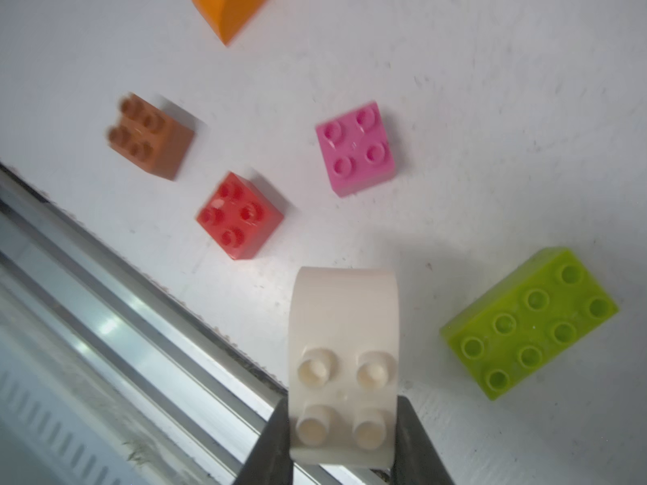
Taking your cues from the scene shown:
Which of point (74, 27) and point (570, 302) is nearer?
point (570, 302)

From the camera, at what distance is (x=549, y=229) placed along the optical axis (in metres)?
0.127

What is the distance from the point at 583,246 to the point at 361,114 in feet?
0.376

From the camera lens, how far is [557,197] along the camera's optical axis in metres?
0.127

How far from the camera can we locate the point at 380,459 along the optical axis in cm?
7.4

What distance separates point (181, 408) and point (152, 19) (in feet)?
0.732

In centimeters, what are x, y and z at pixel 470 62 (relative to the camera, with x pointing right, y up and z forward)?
(7.2, 8.2, 13.5)

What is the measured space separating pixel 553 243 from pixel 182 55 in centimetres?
22.1

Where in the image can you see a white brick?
(343, 319)

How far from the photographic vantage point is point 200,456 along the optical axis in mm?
159

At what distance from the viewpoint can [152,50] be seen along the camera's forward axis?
0.169 meters

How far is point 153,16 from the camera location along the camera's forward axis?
0.169 meters

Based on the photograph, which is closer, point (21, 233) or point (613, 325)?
point (613, 325)

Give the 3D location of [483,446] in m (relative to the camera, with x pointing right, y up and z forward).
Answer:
(0.077, -0.092, 0.130)

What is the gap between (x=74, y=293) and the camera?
17.9cm

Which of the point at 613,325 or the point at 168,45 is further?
the point at 168,45

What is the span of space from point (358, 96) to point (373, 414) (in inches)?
5.34

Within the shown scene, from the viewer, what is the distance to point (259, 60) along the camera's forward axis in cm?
15.5
